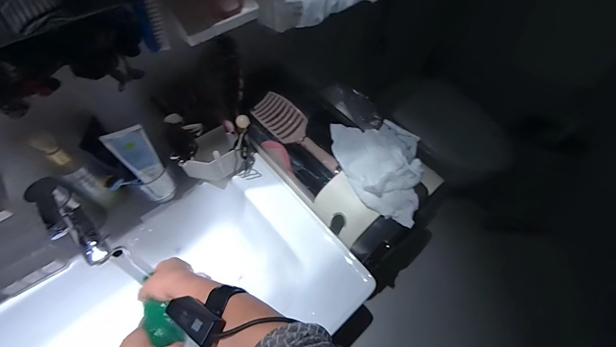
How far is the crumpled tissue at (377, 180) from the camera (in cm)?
52.7
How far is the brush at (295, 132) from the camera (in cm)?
59.8
